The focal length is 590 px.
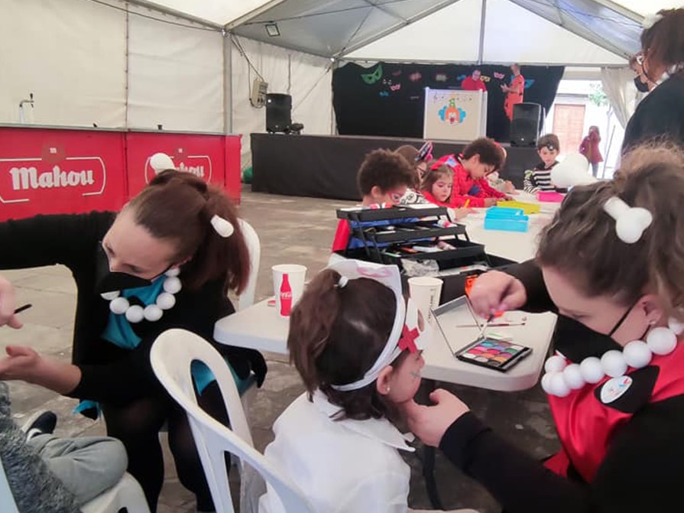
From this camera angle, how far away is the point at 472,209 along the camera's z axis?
3552mm

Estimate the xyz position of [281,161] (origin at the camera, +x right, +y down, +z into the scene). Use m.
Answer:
(-1.06, -1.66, 10.37)

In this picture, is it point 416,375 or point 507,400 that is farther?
point 507,400

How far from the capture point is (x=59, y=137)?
5.70 meters

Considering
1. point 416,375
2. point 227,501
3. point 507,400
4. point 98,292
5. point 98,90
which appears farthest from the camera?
point 98,90

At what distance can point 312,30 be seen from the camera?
40.4 feet

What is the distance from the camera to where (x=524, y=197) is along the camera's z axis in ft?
15.8

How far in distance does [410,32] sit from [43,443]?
532 inches

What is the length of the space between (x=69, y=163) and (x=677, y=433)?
20.1 ft

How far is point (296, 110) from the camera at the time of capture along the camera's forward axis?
1374cm

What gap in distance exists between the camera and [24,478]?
0.97 m

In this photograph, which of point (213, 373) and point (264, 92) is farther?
point (264, 92)

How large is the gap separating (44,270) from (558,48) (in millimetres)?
11473

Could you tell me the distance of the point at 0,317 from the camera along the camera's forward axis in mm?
1098

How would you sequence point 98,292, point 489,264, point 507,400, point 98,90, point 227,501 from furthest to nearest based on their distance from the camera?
1. point 98,90
2. point 507,400
3. point 489,264
4. point 98,292
5. point 227,501

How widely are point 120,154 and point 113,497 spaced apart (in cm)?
596

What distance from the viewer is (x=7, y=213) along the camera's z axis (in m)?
5.21

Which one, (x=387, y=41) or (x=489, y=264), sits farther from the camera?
(x=387, y=41)

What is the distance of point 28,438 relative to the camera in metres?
1.29

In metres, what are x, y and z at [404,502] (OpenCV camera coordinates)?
(0.10, 0.41, 1.00)

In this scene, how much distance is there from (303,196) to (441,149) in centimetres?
252

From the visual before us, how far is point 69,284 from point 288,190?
645cm

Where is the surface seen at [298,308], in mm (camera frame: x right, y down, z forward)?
(-82, 97, 1104)
